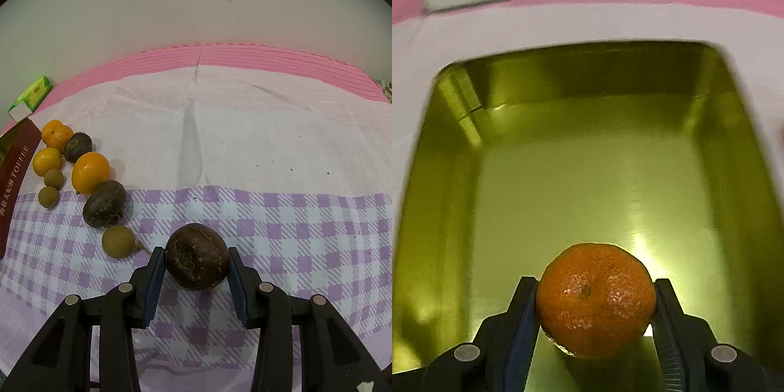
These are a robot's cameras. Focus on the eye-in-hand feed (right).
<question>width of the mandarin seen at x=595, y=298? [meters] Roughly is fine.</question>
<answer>0.04m</answer>
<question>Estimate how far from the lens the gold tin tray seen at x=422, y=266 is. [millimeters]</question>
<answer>147mm</answer>
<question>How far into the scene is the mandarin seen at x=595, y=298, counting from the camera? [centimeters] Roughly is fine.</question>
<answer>10cm</answer>
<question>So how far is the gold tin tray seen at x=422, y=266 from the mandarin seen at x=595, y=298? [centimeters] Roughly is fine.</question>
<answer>9cm</answer>
